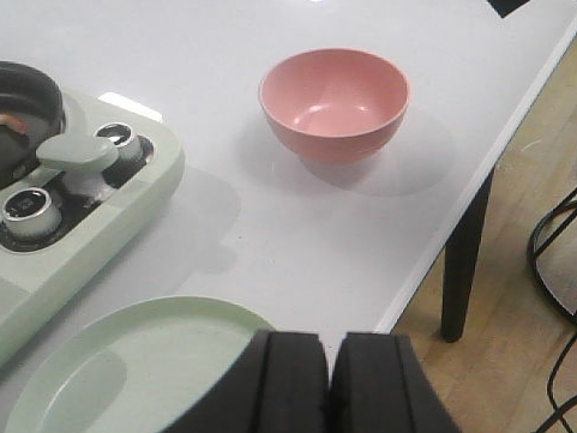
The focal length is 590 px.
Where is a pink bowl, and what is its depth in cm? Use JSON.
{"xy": [334, 104], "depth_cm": 56.9}
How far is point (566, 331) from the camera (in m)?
1.38
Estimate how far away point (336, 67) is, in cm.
56.1
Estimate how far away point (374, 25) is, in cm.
70.7
